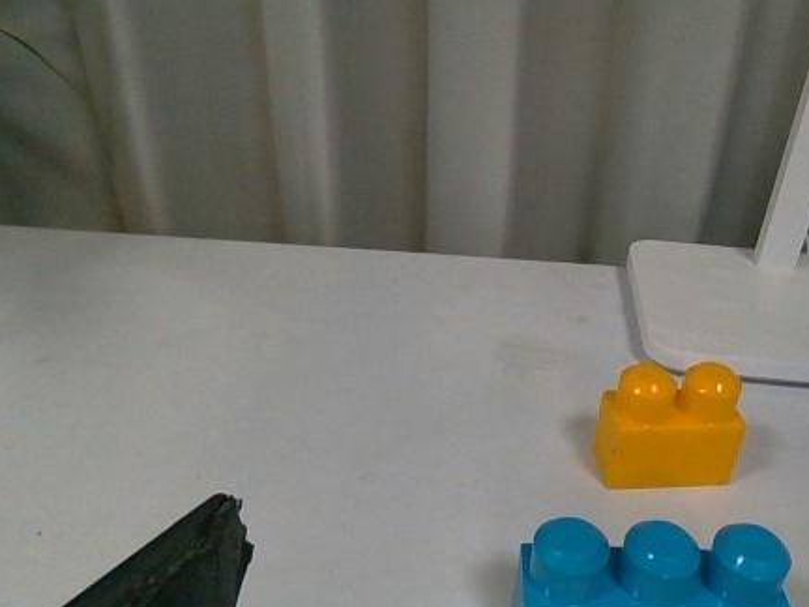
Swinging the camera to the right, is the yellow block at pixel (665, 435) lost from view earlier or later than the middle of the current shot? Answer: Later
Suppose two copies of the yellow block at pixel (665, 435) slid sideways at the same speed in opposite directions. Which way, left or right, is the one that exits the photo first going? Answer: Right
